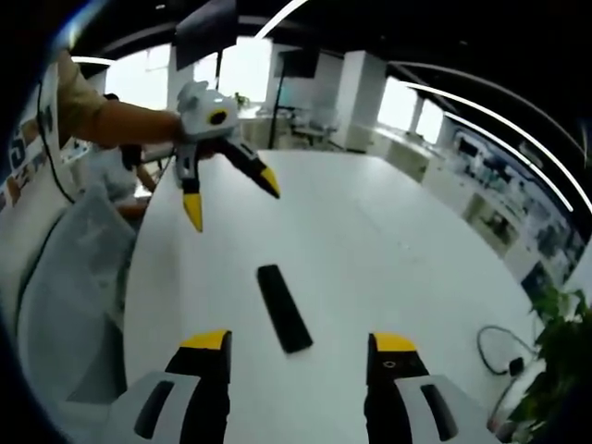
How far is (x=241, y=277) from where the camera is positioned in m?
0.32

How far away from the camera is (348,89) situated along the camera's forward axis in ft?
9.07

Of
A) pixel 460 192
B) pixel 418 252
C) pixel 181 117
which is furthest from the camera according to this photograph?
pixel 460 192

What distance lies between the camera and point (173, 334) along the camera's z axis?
214mm

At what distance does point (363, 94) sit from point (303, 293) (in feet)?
12.63

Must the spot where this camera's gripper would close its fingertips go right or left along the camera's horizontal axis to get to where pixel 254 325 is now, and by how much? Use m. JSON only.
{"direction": "left", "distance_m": 0.072}

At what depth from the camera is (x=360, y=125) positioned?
3.00 metres

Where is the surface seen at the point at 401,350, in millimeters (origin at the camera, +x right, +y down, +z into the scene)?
(54, 58, 78)

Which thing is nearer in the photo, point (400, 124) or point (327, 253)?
point (327, 253)

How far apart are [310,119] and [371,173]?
2.48 metres

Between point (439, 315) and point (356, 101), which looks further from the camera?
point (356, 101)

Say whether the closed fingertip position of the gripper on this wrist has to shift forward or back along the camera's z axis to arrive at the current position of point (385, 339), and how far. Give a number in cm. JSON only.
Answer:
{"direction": "back", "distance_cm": 3.7}

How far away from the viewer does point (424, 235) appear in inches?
19.95

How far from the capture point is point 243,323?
0.839 ft

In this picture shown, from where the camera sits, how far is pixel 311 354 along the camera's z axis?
23.5cm

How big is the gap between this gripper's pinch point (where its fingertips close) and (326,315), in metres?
0.17

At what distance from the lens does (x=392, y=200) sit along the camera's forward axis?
0.64m

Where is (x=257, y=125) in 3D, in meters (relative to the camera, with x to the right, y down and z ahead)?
(-0.434, -1.220, 1.873)

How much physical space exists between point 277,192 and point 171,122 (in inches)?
8.65

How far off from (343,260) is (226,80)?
345.8cm

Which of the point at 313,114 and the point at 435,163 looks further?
the point at 313,114

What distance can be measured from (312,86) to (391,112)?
6.109ft

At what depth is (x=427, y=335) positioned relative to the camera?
0.873 feet

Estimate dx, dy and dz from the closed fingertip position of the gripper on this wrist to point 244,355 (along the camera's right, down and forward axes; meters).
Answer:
(-0.081, 0.103, 0.092)

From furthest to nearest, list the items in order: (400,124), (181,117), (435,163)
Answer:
1. (400,124)
2. (435,163)
3. (181,117)

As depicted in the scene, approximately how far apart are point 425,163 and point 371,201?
2489 millimetres

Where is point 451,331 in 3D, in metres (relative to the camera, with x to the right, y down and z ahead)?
(0.313, 0.193, 0.270)
